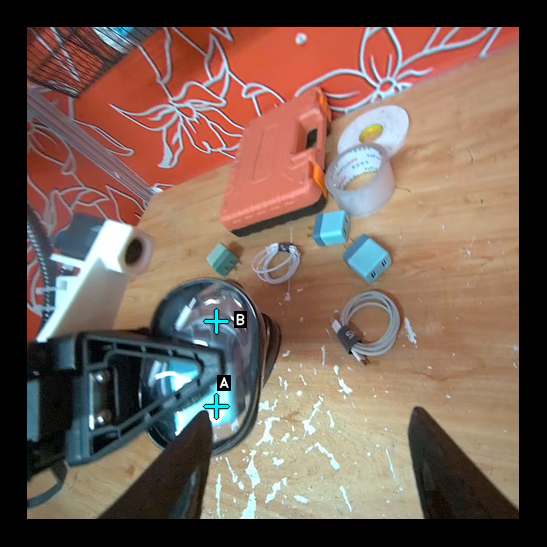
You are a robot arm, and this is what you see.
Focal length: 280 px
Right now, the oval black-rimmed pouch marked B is one hundred eighteen millimetres from the gripper tips.
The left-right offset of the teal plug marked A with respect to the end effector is sixty millimetres left.
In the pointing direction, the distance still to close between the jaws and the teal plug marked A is fifty-three millimetres.
